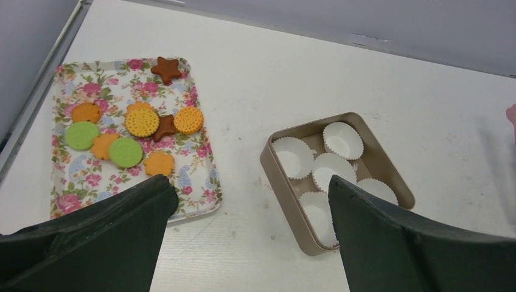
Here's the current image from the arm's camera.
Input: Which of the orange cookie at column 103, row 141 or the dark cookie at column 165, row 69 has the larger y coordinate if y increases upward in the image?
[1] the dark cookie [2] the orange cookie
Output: 1
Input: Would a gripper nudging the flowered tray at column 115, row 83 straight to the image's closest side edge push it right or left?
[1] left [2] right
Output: 1
